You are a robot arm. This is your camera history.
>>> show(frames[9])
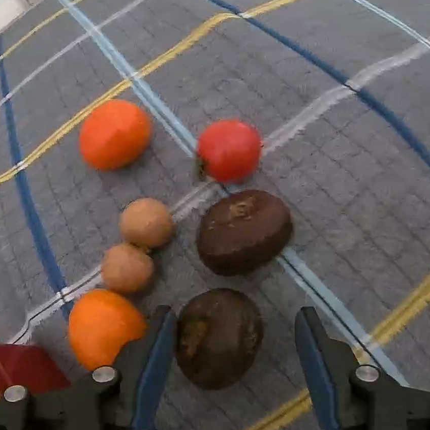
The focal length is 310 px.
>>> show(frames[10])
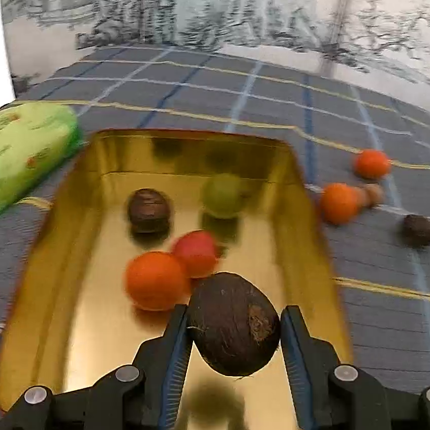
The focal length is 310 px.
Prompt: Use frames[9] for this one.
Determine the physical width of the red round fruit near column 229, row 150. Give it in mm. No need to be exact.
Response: 31mm

